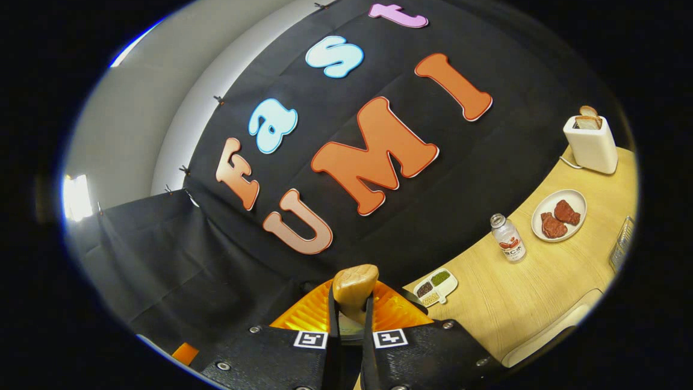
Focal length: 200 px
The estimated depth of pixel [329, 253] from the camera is 779 mm.
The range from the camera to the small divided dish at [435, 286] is 597 mm.
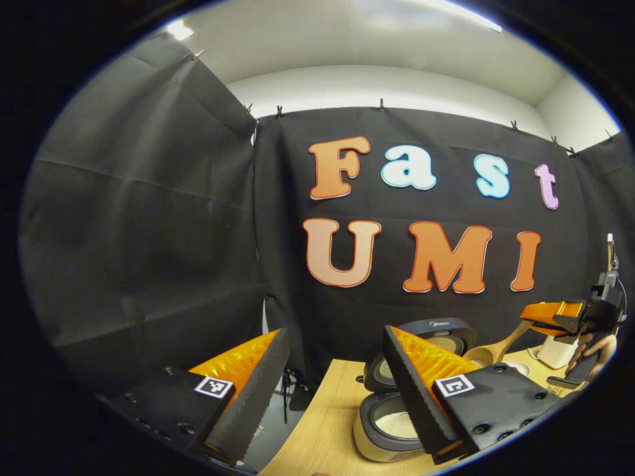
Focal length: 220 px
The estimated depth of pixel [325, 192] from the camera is 897 mm.
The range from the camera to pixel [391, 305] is 770 mm.
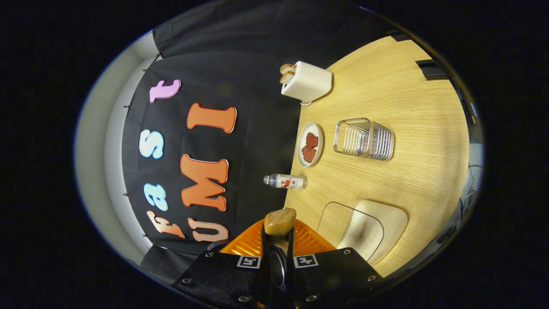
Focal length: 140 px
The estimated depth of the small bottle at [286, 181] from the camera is 568 mm.
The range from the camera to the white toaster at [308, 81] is 400 mm.
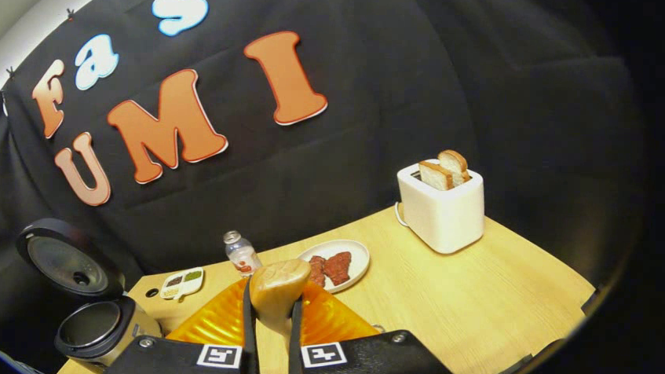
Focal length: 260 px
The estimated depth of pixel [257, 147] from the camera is 680 mm.
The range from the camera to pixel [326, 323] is 96 mm.
